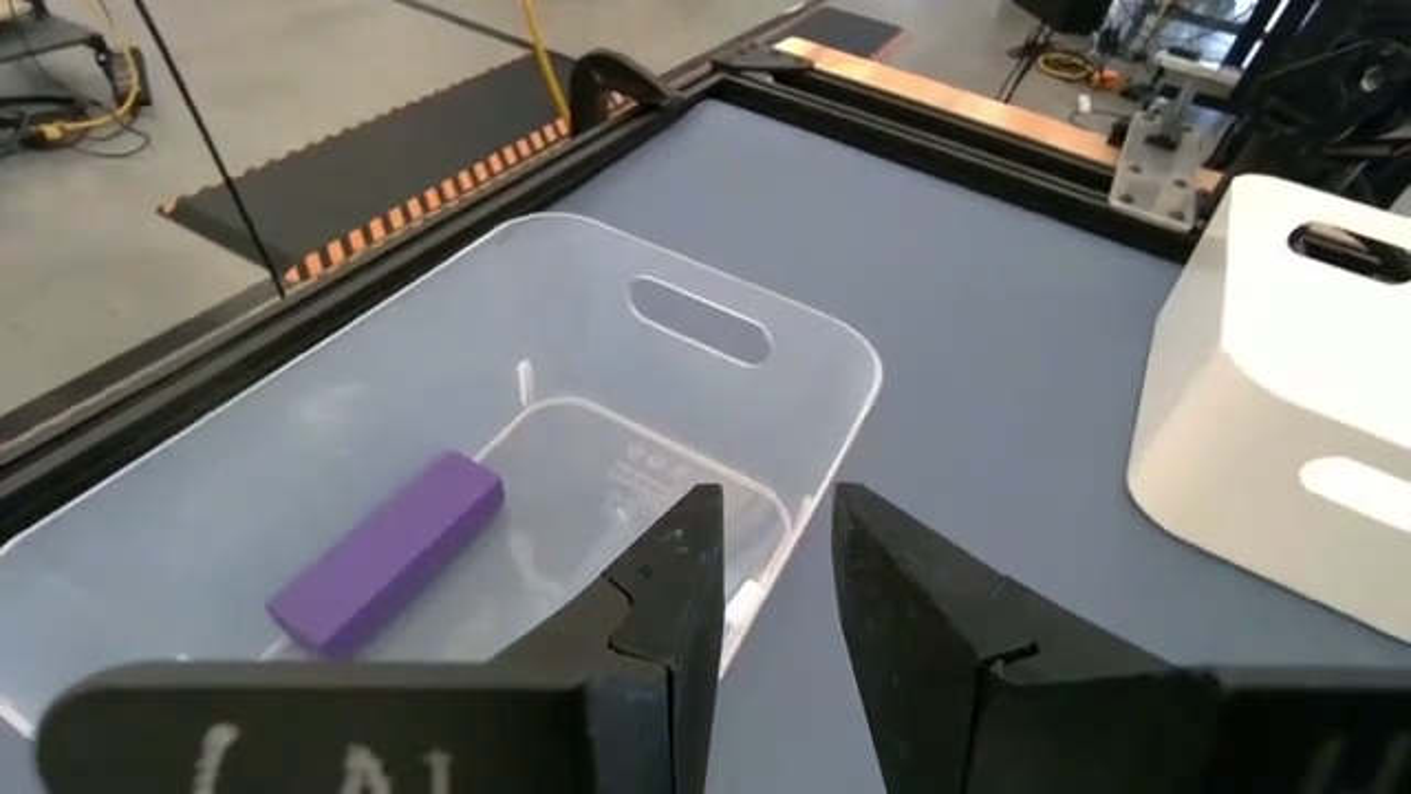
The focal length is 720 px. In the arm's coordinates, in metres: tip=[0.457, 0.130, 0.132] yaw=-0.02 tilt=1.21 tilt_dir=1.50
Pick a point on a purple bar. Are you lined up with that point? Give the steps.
Purple bar: at (391, 548)
Spot straight below the gripper: below the picture
Error right in the picture ≈ -0.097 m
Error up in the picture ≈ 0.065 m
Picture right, in the arm's axes = (cos(yaw), sin(yaw)) = (cos(-0.02), sin(-0.02)) = (1.000, -0.020)
Picture up, in the arm's axes = (-sin(yaw), cos(yaw)) = (0.020, 1.000)
Move = error right × picture right + error up × picture up = -0.097 × (1.000, -0.020) + 0.065 × (0.020, 1.000) = (-0.096, 0.067) m
Target = tip + move = (0.457, 0.130) + (-0.096, 0.067) = (0.361, 0.197) m
Distance to move = √((-0.096)² + 0.067²) = 0.117 m
Lined up (within 0.02 m)? 0.117 ≥ 0.02, so no
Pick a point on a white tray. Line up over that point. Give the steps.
White tray: at (1301, 398)
Spot straight below the gripper: below the picture
Error right in the picture ≈ 0.184 m
Error up in the picture ≈ 0.103 m
Picture right, in the arm's axes = (cos(yaw), sin(yaw)) = (cos(-0.02), sin(-0.02)) = (1.000, -0.020)
Picture up, in the arm's axes = (-sin(yaw), cos(yaw)) = (0.020, 1.000)
Move = error right × picture right + error up × picture up = 0.184 × (1.000, -0.020) + 0.103 × (0.020, 1.000) = (0.186, 0.099) m
Target = tip + move = (0.457, 0.130) + (0.186, 0.099) = (0.643, 0.229) m
Distance to move = √(0.186² + 0.099²) = 0.211 m
Lined up before the move (within 0.02 m)? 0.211 ≥ 0.02, so no
